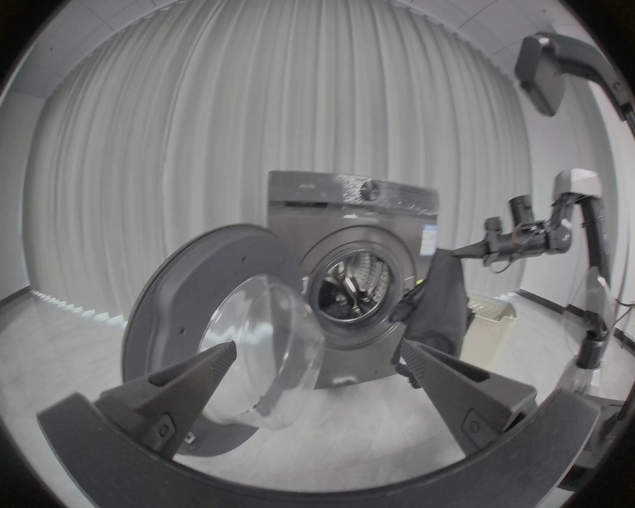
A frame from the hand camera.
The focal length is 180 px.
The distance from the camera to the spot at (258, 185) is 35.0 in.
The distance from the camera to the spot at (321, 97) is 30.7 in.
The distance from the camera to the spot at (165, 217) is 29.4 in.
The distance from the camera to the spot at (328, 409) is 21.9 in.
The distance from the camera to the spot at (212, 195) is 30.6 in.
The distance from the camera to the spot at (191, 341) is 6.5 in.
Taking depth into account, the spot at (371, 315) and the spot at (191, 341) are 25.2 in apart.
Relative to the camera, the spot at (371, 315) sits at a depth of 26.4 in.
